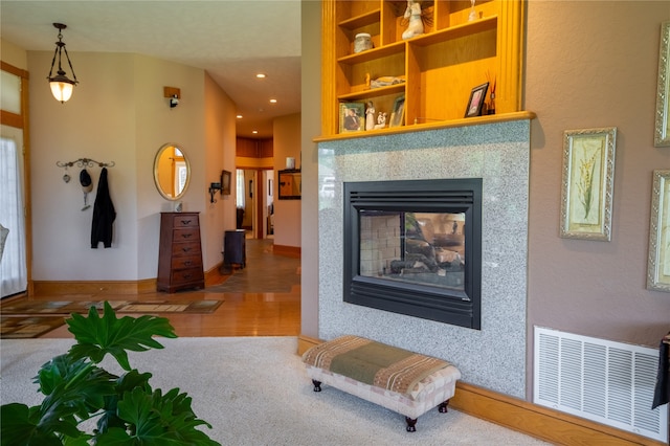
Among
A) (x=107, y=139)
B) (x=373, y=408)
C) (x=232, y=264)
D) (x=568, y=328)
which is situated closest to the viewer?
(x=568, y=328)

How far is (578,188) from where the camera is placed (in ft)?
6.74

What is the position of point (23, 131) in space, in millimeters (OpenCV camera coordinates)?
(-3819, -1123, 5355)

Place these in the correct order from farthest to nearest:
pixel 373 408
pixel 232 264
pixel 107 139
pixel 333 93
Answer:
pixel 232 264 > pixel 107 139 > pixel 333 93 > pixel 373 408

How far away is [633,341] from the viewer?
76.2 inches

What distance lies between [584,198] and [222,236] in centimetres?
622

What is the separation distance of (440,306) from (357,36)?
6.14ft

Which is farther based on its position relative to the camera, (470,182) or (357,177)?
(357,177)

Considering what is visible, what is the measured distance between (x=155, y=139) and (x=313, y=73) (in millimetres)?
3345

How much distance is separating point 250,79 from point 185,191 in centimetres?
202

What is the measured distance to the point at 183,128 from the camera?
6039mm

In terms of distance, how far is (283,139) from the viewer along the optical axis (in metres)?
9.56

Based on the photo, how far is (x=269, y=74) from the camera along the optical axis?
21.1 ft

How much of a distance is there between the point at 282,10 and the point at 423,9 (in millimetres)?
1965

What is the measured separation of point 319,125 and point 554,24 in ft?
5.34

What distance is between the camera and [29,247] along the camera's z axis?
549 centimetres

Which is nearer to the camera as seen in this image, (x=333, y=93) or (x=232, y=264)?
(x=333, y=93)

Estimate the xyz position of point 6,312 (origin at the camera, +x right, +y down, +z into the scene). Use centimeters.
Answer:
(-351, 96, 467)

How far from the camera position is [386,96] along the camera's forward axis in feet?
9.78

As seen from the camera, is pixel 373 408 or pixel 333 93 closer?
pixel 373 408

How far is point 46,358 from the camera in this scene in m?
3.32

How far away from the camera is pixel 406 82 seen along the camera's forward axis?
8.71ft

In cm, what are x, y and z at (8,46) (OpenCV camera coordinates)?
(-381, -206, 510)
